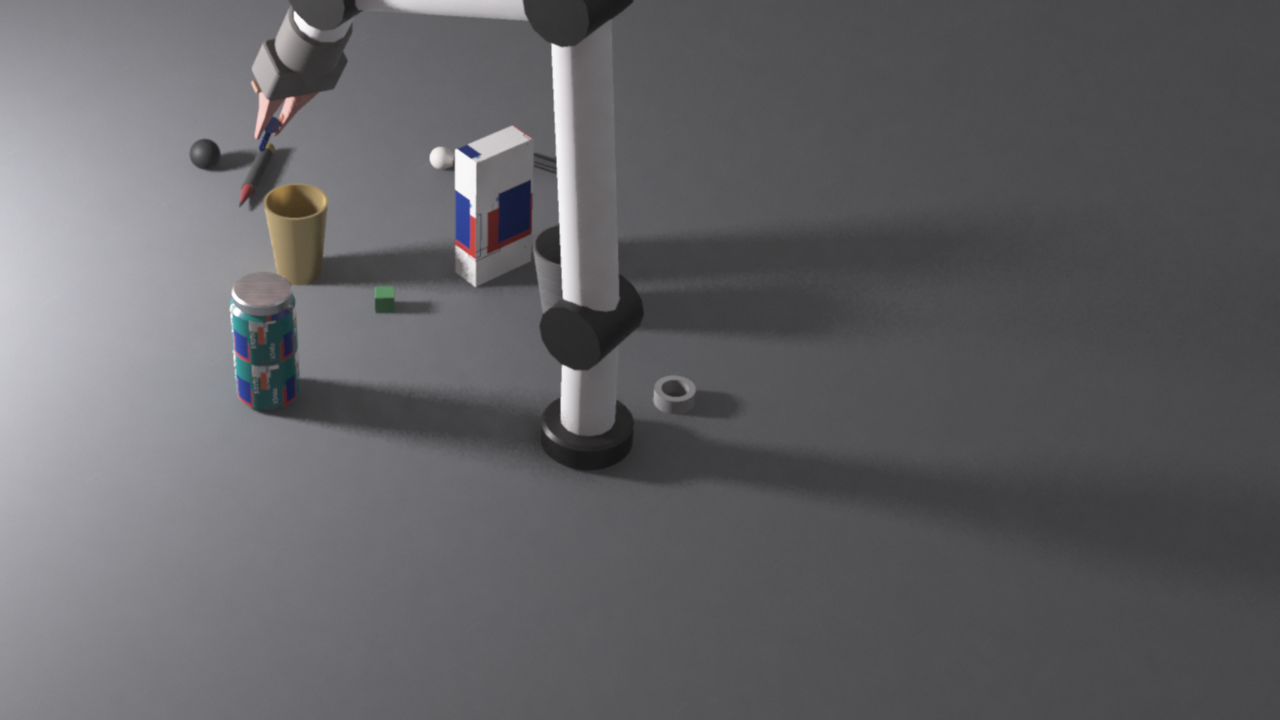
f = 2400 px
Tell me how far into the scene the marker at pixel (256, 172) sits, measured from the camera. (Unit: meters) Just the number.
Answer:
3.09
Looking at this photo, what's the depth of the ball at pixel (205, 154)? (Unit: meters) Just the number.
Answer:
3.09
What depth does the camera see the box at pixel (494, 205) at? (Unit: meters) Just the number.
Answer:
2.89
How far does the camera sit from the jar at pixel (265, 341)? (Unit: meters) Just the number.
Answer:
2.67
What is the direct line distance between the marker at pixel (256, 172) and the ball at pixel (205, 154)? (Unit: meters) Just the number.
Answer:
0.07
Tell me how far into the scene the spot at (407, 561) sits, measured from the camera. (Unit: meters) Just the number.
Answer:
2.55
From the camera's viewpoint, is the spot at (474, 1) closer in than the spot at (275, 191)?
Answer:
Yes
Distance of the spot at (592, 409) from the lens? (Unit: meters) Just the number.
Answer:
2.65
